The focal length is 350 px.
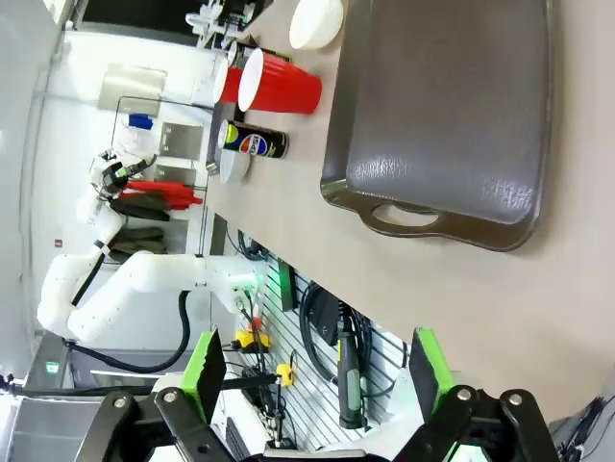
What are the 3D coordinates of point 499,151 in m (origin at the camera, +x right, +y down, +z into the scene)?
(0.148, -0.069, 0.244)

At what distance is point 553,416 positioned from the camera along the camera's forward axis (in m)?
0.184

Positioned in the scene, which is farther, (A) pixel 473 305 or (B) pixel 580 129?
(A) pixel 473 305

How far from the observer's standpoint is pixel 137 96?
3.771 metres

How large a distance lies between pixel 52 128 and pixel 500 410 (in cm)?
479.1

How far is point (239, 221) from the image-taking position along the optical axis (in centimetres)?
81.8

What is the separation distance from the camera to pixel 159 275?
0.915 meters

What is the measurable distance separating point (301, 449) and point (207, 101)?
4373 millimetres

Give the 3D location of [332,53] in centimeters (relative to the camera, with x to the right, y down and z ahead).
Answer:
(3.2, -28.1, 48.0)

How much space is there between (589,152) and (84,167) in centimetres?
464.5

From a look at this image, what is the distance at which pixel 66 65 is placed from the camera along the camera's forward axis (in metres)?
3.216

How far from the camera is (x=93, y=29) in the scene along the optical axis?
326.3 centimetres

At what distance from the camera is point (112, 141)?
374.5cm

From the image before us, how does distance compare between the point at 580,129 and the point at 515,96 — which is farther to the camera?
the point at 515,96

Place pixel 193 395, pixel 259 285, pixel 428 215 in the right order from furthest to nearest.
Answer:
pixel 259 285 → pixel 428 215 → pixel 193 395

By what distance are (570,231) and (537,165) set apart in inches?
2.11

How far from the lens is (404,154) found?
341 mm

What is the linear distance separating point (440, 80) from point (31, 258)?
4867mm

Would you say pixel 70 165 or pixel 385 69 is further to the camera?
pixel 70 165

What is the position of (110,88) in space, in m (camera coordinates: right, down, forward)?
(-2.527, -1.878, 3.569)

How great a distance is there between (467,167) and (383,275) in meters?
0.147

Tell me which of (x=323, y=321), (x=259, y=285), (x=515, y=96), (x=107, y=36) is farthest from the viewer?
(x=107, y=36)

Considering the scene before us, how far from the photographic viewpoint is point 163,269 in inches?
36.54
